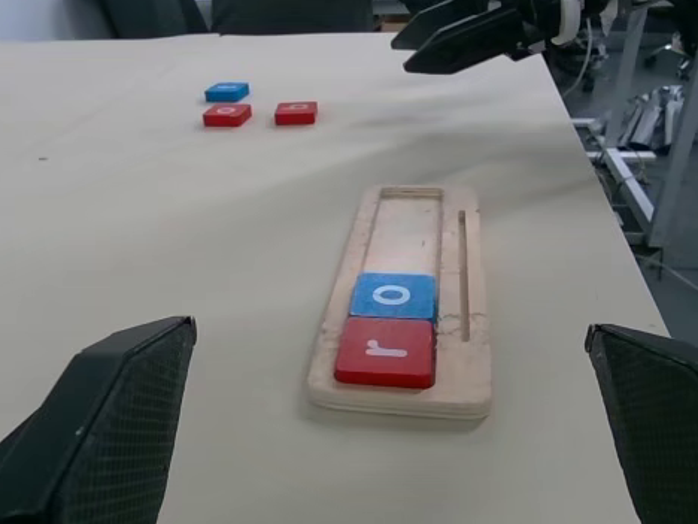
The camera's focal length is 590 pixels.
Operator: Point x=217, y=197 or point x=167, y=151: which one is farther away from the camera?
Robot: Point x=167, y=151.
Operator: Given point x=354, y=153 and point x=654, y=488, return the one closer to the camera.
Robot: Point x=654, y=488.
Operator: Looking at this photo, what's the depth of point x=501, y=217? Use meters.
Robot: 0.283 m.
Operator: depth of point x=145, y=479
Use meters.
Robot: 0.075 m.
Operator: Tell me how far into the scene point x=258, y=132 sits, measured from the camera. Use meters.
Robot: 0.414 m.
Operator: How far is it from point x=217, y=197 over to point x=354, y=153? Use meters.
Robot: 0.094 m.
